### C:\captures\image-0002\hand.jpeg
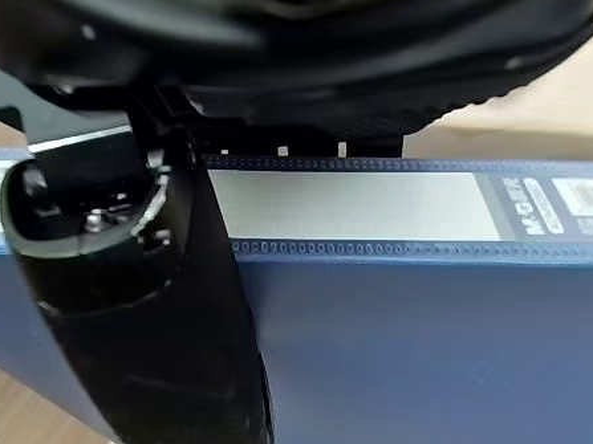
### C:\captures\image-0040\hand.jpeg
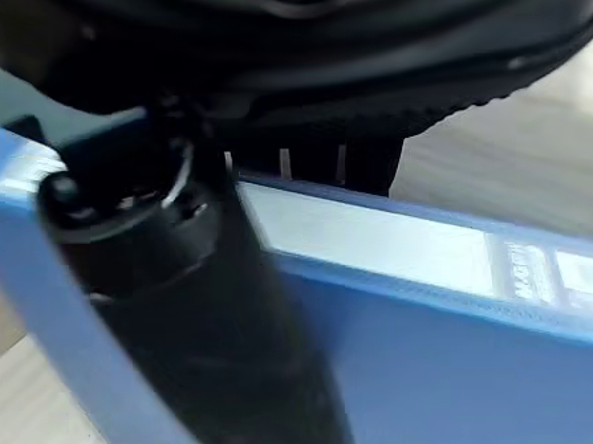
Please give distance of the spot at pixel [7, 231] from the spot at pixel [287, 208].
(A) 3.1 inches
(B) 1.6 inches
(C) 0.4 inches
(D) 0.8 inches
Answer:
A
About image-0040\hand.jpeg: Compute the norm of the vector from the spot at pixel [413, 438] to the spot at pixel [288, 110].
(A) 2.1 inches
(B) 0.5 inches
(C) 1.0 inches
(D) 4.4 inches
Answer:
D
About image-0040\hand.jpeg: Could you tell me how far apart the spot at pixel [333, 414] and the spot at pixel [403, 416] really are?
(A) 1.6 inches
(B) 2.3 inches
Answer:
A
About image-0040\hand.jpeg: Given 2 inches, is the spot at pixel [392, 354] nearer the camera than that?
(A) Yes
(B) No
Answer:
B
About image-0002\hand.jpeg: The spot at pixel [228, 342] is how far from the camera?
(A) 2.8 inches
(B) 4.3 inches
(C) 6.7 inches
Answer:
A
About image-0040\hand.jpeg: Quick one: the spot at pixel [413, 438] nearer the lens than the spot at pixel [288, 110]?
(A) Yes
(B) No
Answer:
B
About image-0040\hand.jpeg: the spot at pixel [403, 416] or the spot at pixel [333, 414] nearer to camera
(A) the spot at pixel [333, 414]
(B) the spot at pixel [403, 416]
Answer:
A
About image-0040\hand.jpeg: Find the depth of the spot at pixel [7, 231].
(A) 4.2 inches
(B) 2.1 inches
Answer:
A
